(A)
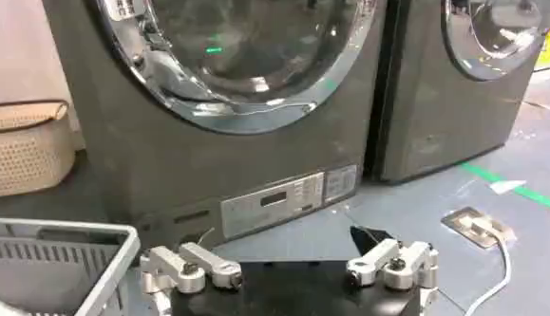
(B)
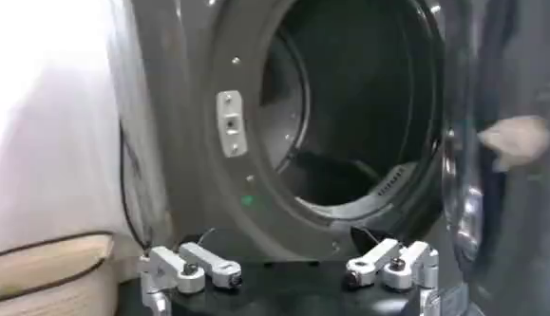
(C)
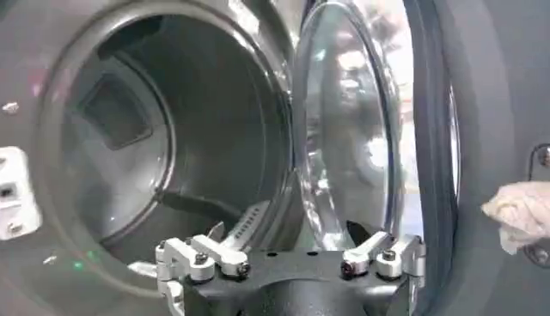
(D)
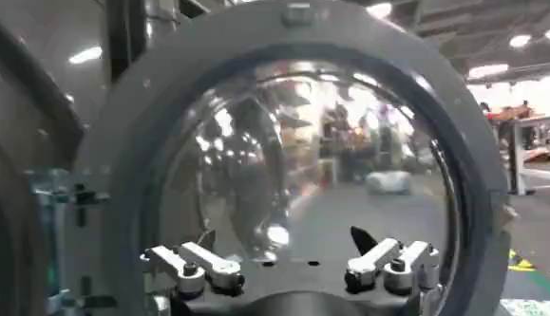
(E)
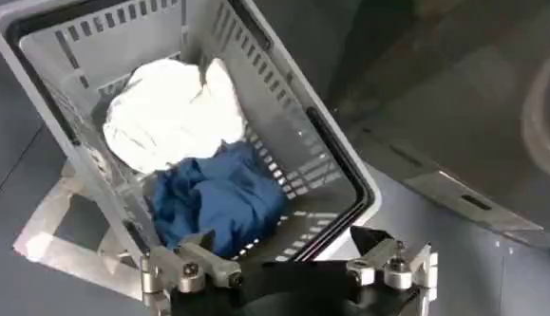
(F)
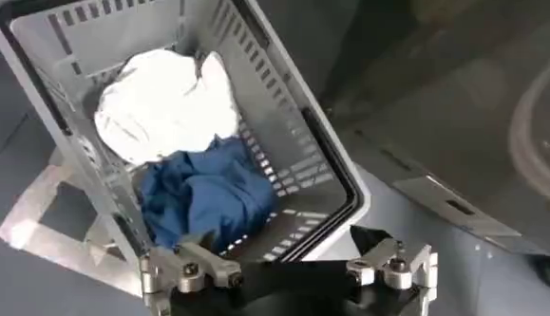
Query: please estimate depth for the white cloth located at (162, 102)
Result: approximately 50.8 cm
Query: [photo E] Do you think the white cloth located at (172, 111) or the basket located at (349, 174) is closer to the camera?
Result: the basket
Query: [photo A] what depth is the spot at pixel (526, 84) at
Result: approximately 115.5 cm
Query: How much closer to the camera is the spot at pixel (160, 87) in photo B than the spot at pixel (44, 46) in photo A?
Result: 79.8 cm
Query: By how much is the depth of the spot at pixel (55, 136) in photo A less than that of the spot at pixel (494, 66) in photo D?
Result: 669.6 cm
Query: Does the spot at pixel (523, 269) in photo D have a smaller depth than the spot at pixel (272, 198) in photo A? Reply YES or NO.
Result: NO
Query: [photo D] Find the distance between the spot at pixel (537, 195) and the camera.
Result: approximately 377.2 cm
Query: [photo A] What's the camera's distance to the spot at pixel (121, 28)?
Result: approximately 47.3 cm
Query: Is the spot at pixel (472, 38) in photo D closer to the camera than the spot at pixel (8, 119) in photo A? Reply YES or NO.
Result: NO
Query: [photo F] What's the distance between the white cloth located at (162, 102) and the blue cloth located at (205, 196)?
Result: approximately 17.6 cm
